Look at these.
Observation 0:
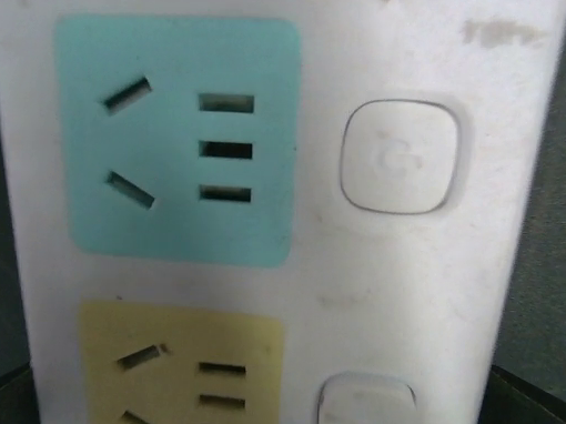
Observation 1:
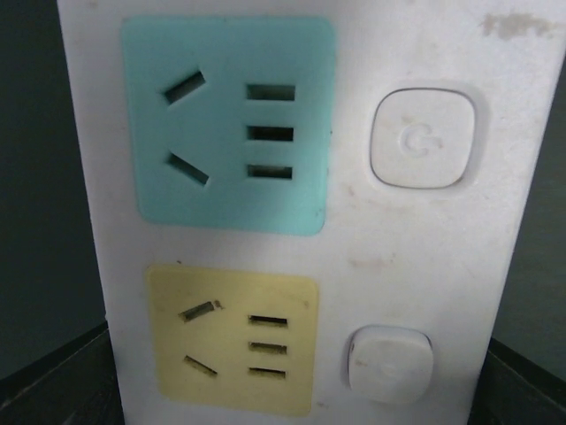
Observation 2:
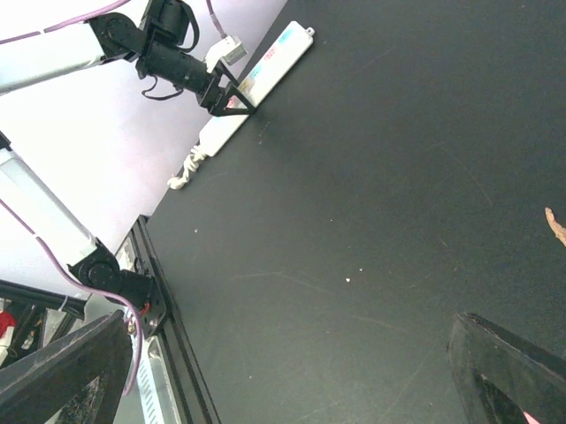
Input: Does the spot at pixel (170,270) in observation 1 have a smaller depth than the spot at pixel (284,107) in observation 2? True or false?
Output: True
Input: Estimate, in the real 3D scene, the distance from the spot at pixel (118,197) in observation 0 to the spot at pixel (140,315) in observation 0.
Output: 20mm
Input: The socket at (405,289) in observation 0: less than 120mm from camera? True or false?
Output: True
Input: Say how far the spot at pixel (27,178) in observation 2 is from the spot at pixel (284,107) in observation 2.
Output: 410mm
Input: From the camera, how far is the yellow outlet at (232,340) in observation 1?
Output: 75mm
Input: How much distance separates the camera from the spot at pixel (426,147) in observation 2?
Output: 354mm
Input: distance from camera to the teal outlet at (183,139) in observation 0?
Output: 62mm
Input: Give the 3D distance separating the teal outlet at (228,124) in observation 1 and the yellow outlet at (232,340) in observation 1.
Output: 45mm
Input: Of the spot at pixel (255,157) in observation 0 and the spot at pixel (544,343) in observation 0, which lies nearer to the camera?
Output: The spot at pixel (255,157) in observation 0
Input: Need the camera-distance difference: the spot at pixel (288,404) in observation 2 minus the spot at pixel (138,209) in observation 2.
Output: -552mm
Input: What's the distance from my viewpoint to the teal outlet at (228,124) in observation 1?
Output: 61mm
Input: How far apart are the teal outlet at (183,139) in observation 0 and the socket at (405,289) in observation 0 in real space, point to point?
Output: 39mm
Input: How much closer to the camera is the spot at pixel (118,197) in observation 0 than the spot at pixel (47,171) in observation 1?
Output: 93mm
